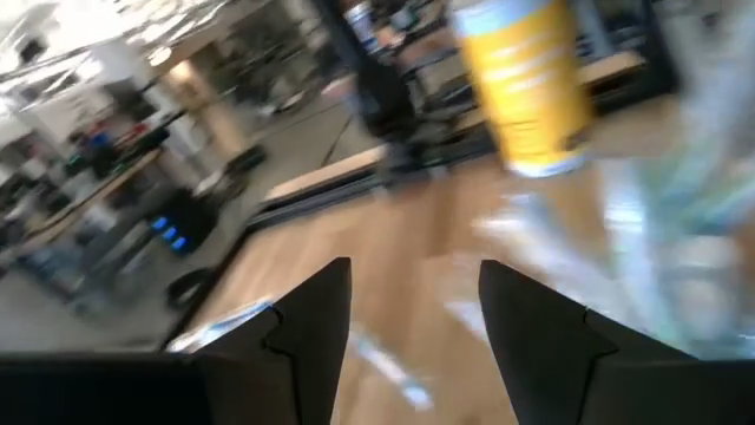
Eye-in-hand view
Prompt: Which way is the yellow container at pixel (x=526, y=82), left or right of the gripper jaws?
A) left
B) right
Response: B

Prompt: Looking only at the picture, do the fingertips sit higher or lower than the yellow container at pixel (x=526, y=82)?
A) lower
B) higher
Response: A

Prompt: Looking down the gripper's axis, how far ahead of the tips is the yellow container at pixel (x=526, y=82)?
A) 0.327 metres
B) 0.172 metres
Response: A

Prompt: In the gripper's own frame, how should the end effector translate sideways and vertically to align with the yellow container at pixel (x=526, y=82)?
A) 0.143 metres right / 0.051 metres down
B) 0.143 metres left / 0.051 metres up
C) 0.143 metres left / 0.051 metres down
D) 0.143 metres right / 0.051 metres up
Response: D

